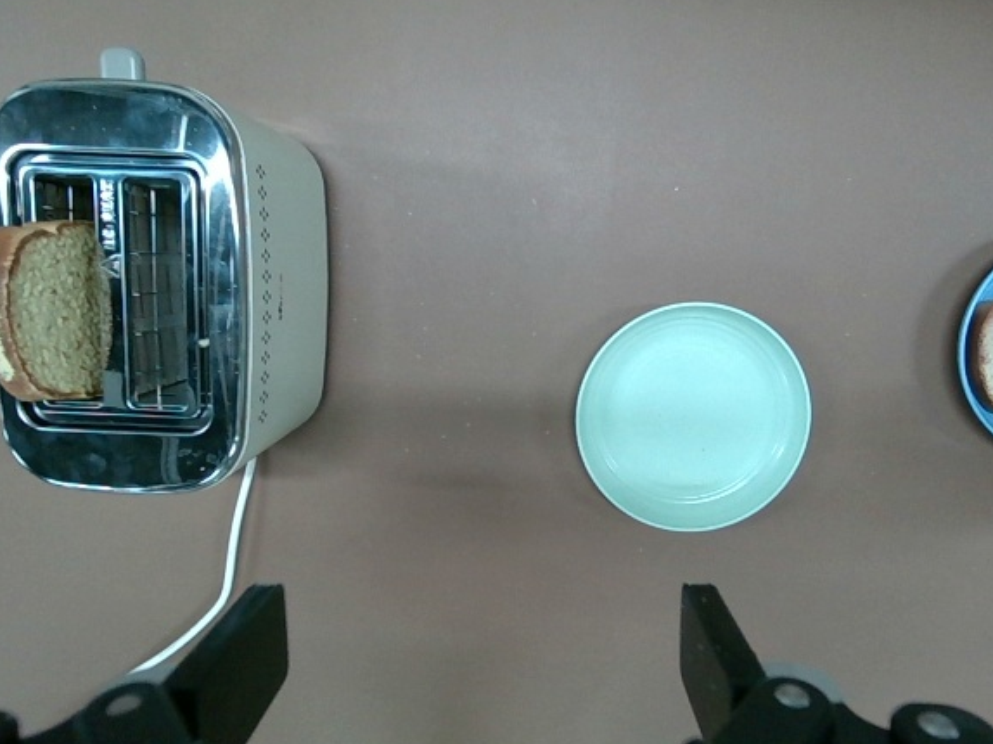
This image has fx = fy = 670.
(1) Would turning the camera right swing it away from or toward the toaster?
1: away from
2: toward
Solution: 1: away from
(2) On which side of the toaster, right or left as the camera sees it, should a brace go so it doesn't tip when the gripper pushes it sideways?
1: right
2: left
Solution: 2: left
